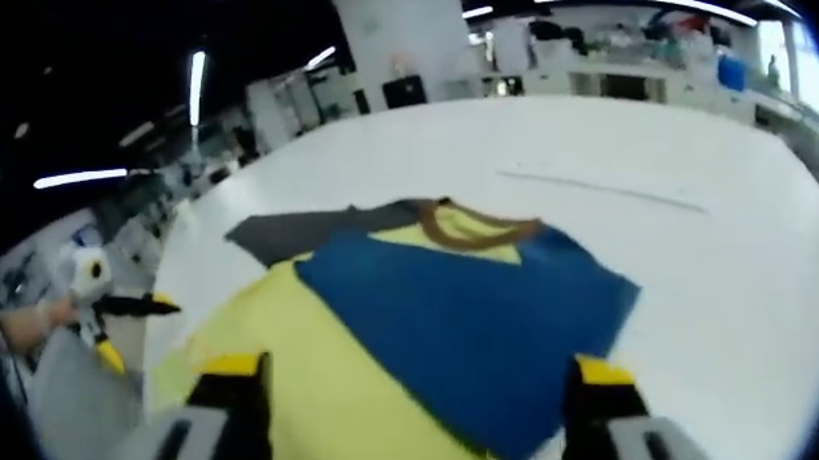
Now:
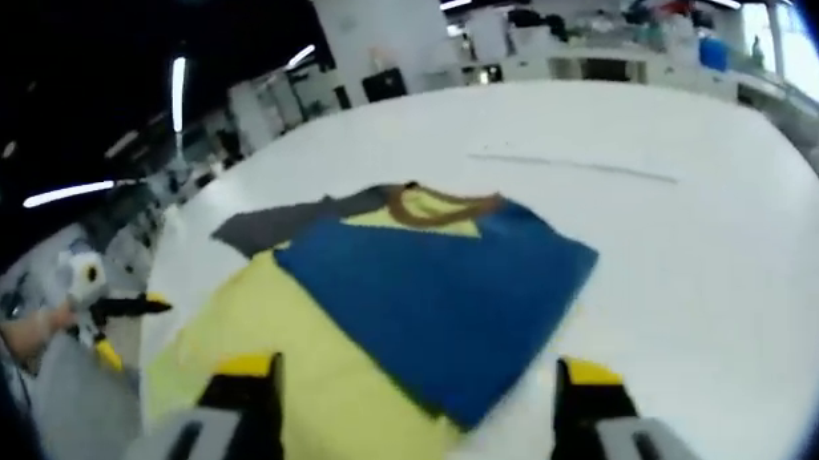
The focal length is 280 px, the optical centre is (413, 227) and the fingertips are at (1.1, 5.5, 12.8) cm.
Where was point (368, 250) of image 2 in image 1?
[398, 269]
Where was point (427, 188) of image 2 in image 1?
[462, 206]
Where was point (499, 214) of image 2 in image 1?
[538, 240]
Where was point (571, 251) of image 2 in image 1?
[613, 284]
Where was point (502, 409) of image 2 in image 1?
[546, 453]
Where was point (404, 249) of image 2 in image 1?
[437, 270]
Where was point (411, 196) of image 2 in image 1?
[445, 213]
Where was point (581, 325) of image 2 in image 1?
[625, 361]
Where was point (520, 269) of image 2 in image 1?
[564, 301]
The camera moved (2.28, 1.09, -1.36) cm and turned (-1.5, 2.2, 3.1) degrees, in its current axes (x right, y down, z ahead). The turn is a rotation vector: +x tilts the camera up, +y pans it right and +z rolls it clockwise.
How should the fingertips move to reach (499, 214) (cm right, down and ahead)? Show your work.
Match in image 1: (538, 240)
Lens distortion: too large to triangulate
Estimated depth ≈ 25.2 cm
Right of the camera ≈ 8.0 cm
Down from the camera ≈ -1.2 cm
From the fingertips = (right, down, depth) - fingertips = (8.0, -1.2, 25.2) - (1.1, 5.5, 12.8) = (6.9, -6.7, 12.4) cm
Between the fingers? no
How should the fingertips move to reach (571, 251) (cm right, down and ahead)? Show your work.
Match in image 1: (613, 284)
Lens distortion: too large to triangulate
Estimated depth ≈ 18.4 cm
Right of the camera ≈ 11.7 cm
Down from the camera ≈ 1.8 cm
From the fingertips = (right, down, depth) - fingertips = (11.7, 1.8, 18.4) - (1.1, 5.5, 12.8) = (10.6, -3.7, 5.6) cm
Between the fingers? no
